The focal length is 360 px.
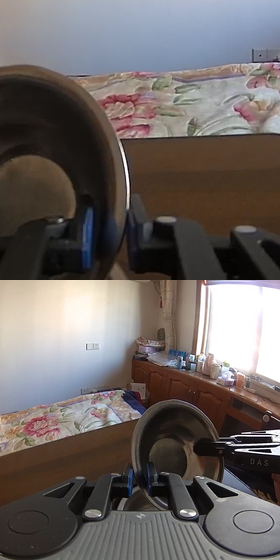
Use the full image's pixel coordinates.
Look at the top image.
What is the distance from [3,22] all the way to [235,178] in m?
2.183

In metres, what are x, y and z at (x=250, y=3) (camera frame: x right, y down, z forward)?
(0.617, -0.736, 1.828)

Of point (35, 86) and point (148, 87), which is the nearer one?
point (35, 86)

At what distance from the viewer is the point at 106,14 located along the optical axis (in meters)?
2.017

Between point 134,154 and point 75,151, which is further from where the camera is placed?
point 134,154

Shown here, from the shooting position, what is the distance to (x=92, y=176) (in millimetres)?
144

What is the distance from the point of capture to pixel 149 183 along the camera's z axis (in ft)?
1.277

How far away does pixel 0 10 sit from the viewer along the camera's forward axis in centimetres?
211.6

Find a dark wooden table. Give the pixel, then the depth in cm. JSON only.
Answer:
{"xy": [226, 184], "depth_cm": 36.9}

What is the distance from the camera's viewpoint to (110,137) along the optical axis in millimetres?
130

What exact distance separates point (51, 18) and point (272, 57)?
1.339 meters

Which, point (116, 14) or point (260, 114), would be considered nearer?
point (260, 114)

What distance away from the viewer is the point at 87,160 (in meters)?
0.147

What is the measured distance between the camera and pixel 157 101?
1.201 m

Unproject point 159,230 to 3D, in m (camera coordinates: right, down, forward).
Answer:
(0.006, 0.024, 0.097)

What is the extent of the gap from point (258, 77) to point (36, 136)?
118.1 cm

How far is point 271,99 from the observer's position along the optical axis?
1087 millimetres

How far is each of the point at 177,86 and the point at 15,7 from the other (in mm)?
1381
